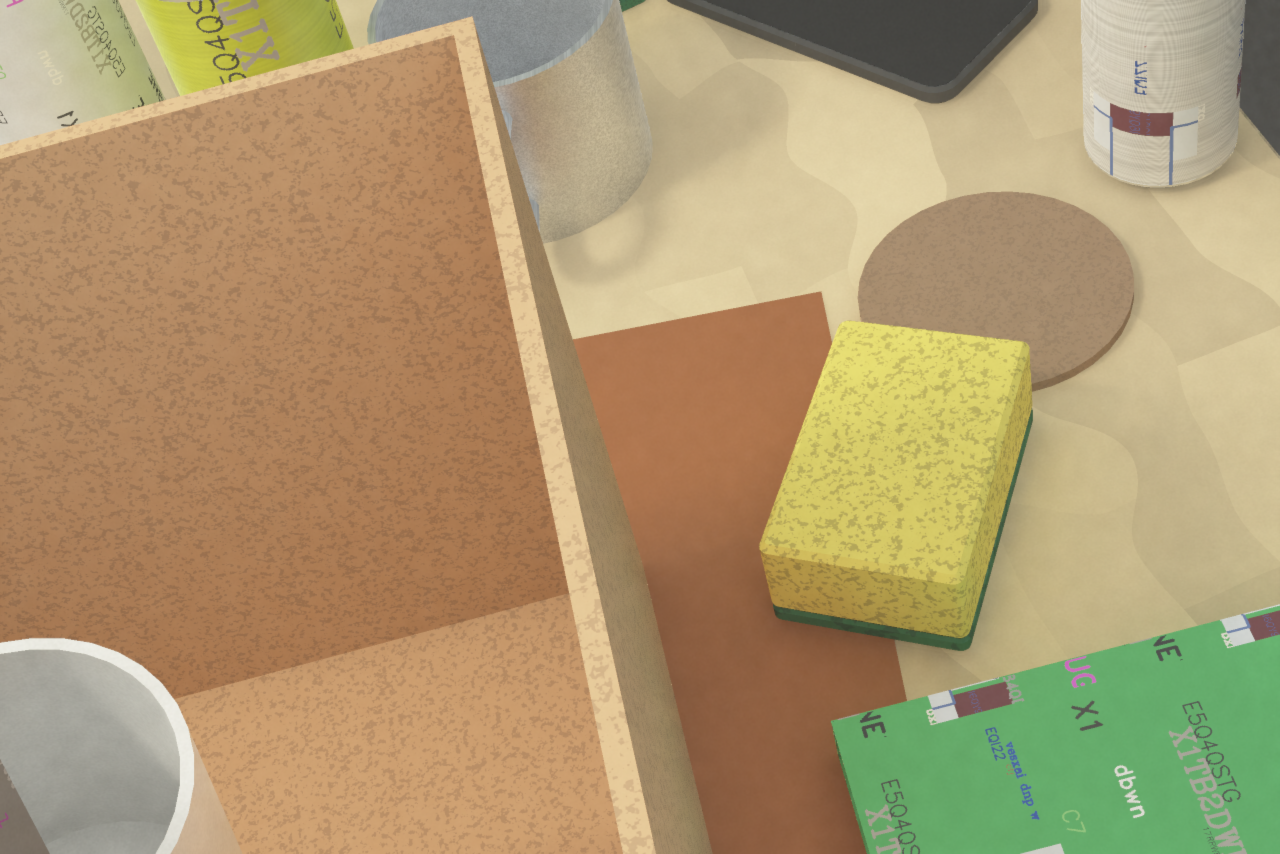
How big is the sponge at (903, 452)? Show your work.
Real size ≈ 9.9 cm
Edges: (855, 632), (937, 331)
Apparent size = √((937 − 855)² + (632 − 331)²) = 312 px
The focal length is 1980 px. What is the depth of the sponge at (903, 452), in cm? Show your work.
Depth = focal length × real size ÷ apparent size = 1980 × 9.9 ÷ 312 = 62.8 cm
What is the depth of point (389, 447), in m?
0.559
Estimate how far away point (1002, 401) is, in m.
0.597
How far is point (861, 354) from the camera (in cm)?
61.9
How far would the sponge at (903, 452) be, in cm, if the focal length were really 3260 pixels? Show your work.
Depth = focal length × real size ÷ apparent size = 3260 × 9.9 ÷ 312 = 103.4 cm
